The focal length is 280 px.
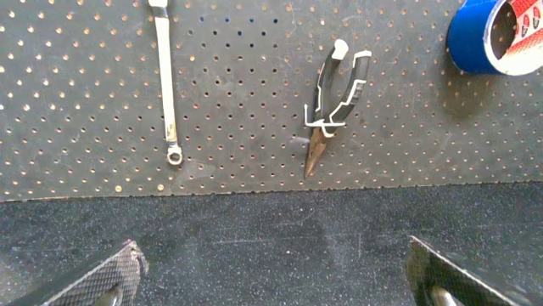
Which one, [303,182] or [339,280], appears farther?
[303,182]

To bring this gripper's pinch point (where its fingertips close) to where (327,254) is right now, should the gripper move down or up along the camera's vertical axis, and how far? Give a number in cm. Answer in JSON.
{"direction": "down", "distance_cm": 6.8}

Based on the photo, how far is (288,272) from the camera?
264mm

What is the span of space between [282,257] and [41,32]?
33.4 centimetres

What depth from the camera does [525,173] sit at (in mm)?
406

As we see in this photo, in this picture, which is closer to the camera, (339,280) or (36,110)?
(339,280)

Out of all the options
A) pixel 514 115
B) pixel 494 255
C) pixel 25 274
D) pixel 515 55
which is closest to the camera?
pixel 25 274

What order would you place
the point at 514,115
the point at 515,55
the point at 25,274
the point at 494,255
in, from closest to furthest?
the point at 25,274, the point at 494,255, the point at 515,55, the point at 514,115

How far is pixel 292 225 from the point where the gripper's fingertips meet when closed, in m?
0.230

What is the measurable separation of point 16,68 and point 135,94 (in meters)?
0.119

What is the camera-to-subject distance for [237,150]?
0.344 metres

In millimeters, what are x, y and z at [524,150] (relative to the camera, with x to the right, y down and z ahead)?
(371, -5, 390)

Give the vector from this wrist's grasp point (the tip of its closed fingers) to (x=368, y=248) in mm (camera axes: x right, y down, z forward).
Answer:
(110, 65, 195)

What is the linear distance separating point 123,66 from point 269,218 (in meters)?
0.234

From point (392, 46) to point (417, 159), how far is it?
0.159 m

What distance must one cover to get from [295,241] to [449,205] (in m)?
0.220

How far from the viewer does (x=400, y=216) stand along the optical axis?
13.32 inches

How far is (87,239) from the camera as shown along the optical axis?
0.291m

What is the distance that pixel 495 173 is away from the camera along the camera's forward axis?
0.400 m

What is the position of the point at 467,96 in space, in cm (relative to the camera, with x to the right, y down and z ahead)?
(25.9, -7.4, 35.0)

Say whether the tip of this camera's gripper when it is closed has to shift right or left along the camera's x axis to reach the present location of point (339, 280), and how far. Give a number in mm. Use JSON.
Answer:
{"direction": "right", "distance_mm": 70}

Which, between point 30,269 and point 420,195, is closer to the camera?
point 30,269

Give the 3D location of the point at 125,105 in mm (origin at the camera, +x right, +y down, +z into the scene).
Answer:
(-159, -54, 310)

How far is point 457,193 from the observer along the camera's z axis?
383 millimetres

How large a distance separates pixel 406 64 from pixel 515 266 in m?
0.243

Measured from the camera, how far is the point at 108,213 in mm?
325

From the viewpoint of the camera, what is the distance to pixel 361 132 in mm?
354
